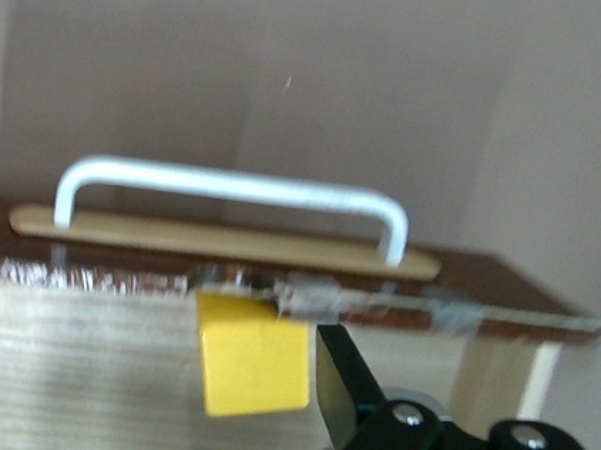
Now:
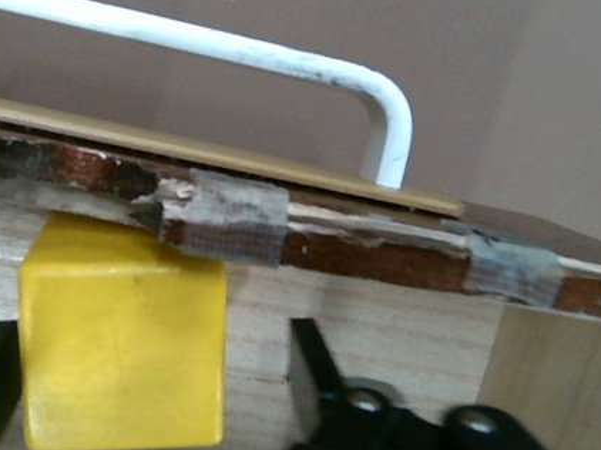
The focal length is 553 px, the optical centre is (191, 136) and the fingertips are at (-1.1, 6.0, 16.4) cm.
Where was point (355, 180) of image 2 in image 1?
[373, 260]
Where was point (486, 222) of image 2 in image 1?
[451, 281]
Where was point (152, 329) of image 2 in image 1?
[269, 354]
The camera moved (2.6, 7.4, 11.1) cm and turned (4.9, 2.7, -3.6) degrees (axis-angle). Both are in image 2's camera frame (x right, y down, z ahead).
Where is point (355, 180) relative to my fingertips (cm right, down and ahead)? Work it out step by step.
In image 1: (373, 260)
Lens distortion: small
Without the rotation = (373, 260) rotated by (-4.9, -2.7, 3.6) degrees = (339, 319)
Disparity in y = 319 − 180 = 139 px
Pixels from centre = 319 − 136 = 183 px
Depth = (focal length × move down − pixels from centre × move ahead) / disparity = (553 × 7.4 − 183 × 11.1) / 139 = (4092.2 − 2031.3) / 139 = 2060.9 / 139 = 14.8 cm
Right of the camera = (x − centre x) × depth / focal length = (355 − 191) × 14.8 / 553 = 4.4 cm
Down from the camera = (y − centre y) × depth / focal length = (180 − 136) × 14.8 / 553 = 1.2 cm
From the fingertips = (right, down, depth) − fingertips = (4.4, 1.2, 14.8) − (-1.1, 6.0, 16.4) = (5.5, -4.8, -1.6) cm
Would closing now pinch that exact spot? no
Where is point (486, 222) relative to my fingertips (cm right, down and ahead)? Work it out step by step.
In image 1: (451, 281)
Lens distortion: small
Without the rotation = (451, 281) rotated by (-4.9, -2.7, 3.6) degrees = (415, 345)
Disparity in y = 345 − 222 = 123 px
Pixels from centre = 345 − 136 = 209 px
Depth = (focal length × move down − pixels from centre × move ahead) / disparity = (553 × 7.4 − 209 × 11.1) / 123 = (4092.2 − 2319.9) / 123 = 1772.3 / 123 = 14.4 cm
Right of the camera = (x − centre x) × depth / focal length = (486 − 191) × 14.4 / 553 = 7.7 cm
Down from the camera = (y − centre y) × depth / focal length = (222 − 136) × 14.4 / 553 = 2.2 cm
From the fingertips = (right, down, depth) − fingertips = (7.7, 2.2, 14.4) − (-1.1, 6.0, 16.4) = (8.8, -3.8, -2.0) cm
Would closing now pinch that exact spot? no
